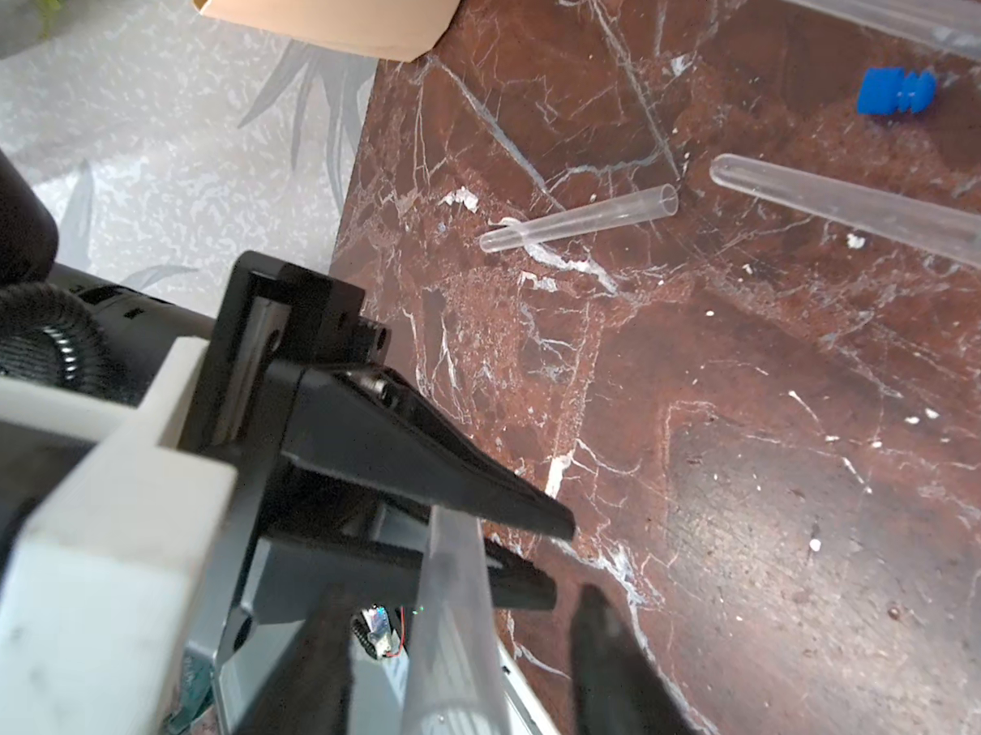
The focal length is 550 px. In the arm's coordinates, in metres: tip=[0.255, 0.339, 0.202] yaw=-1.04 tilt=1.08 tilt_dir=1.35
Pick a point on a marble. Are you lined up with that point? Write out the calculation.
Marble: pixel (904, 480)
Going straight down, the gripper lands at: (459, 606)
Gap right in the image: about 0.010 m
Gap up in the image: about 0.008 m
Image right, in the arm's axes = (cos(yaw), sin(yaw)) = (cos(-1.04), sin(-1.04)) = (0.506, -0.862)
Image up, in the arm's axes = (-sin(yaw), cos(yaw)) = (0.862, 0.506)
Move = gap right * image right + gap up * image up = 0.010 * (0.506, -0.862) + 0.008 * (0.862, 0.506) = (0.012, -0.005) m
Target = tip + move = (0.255, 0.339) + (0.012, -0.005) = (0.267, 0.334) m
Length of the move = sqrt(0.012^2 + (-0.005)^2) = 0.013 m
Lined up (within 0.02 m)? 0.013 < 0.02, so yes
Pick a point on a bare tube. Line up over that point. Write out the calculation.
Bare tube: pixel (979, 32)
Going straight down, the gripper lands at: (459, 606)
Gap right in the image: about 0.049 m
Gap up in the image: about 0.153 m
Image right, in the arm's axes = (cos(yaw), sin(yaw)) = (cos(-1.04), sin(-1.04)) = (0.506, -0.862)
Image up, in the arm's axes = (-sin(yaw), cos(yaw)) = (0.862, 0.506)
Move = gap right * image right + gap up * image up = 0.049 * (0.506, -0.862) + 0.153 * (0.862, 0.506) = (0.157, 0.035) m
Target = tip + move = (0.255, 0.339) + (0.157, 0.035) = (0.412, 0.374) m
Length of the move = sqrt(0.157^2 + 0.035^2) = 0.161 m
Already lined up (within 0.02 m)? 0.161 >= 0.02, so no
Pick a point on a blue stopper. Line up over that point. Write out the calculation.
Blue stopper: pixel (893, 92)
Going straight down, the gripper lands at: (459, 606)
Gap right in the image: about 0.026 m
Gap up in the image: about 0.139 m
Image right, in the arm's axes = (cos(yaw), sin(yaw)) = (cos(-1.04), sin(-1.04)) = (0.506, -0.862)
Image up, in the arm's axes = (-sin(yaw), cos(yaw)) = (0.862, 0.506)
Move = gap right * image right + gap up * image up = 0.026 * (0.506, -0.862) + 0.139 * (0.862, 0.506) = (0.133, 0.048) m
Target = tip + move = (0.255, 0.339) + (0.133, 0.048) = (0.388, 0.387) m
Length of the move = sqrt(0.133^2 + 0.048^2) = 0.141 m
Already lined up (within 0.02 m)? 0.141 >= 0.02, so no
